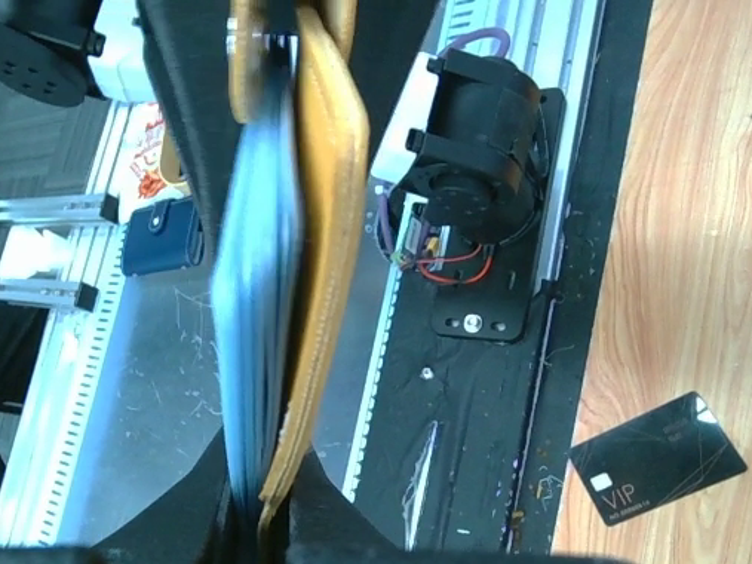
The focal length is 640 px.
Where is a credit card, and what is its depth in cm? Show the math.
Position in the image: (663, 456)
Edge pixels: (638, 418), (675, 498)
Span in the image = √((675 − 638)² + (498 − 418)²) = 88 px
Real span ≈ 5.2 cm
Depth = focal length × real span ÷ span in the image = 640 × 5.2 ÷ 88 = 37.8 cm
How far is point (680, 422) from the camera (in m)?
0.389
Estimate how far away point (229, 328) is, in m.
0.085
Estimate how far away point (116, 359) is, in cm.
70.0
